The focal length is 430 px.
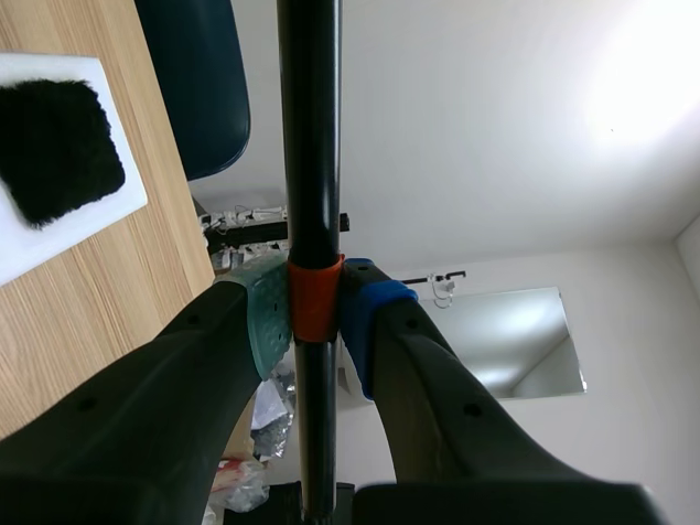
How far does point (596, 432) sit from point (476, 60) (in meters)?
1.902

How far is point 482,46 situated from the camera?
1.306 metres

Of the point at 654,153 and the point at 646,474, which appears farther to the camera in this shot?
the point at 646,474

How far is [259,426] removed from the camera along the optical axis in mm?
2046

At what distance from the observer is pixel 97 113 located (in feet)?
0.961

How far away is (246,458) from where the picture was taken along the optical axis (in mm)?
1954

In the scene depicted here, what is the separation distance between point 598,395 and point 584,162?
122.5 centimetres

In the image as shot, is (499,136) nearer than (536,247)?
Yes

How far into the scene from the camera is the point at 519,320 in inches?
96.92

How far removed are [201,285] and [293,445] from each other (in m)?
2.042

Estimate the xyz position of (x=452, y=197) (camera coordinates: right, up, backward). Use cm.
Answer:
(48.1, 30.3, -201.9)

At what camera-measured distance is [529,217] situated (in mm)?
2185

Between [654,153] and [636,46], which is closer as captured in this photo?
[636,46]

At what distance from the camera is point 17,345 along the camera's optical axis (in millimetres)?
309

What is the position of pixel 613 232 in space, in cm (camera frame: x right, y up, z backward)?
(145.2, 16.7, -233.4)

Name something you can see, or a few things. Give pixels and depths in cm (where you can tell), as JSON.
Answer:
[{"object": "rod", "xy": [308, 130]}, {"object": "fur", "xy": [51, 147], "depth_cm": 25.2}]

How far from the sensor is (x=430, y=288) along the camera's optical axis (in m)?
2.639

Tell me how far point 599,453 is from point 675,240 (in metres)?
1.276
